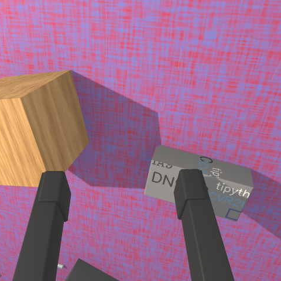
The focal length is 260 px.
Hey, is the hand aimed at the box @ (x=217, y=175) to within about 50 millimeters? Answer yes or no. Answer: no
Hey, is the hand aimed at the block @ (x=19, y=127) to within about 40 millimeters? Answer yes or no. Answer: no
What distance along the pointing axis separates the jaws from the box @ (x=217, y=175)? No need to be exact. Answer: 0.02 meters
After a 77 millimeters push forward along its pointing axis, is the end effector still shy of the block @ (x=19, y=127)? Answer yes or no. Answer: no
